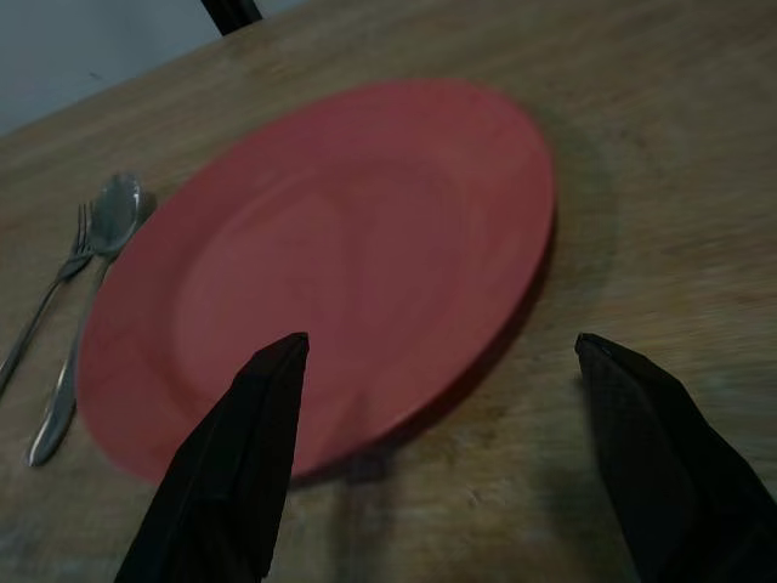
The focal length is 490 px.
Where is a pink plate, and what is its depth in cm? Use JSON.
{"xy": [376, 224], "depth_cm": 19.9}
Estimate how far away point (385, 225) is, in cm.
19.6
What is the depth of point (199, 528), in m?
0.06
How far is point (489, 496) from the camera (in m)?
0.12
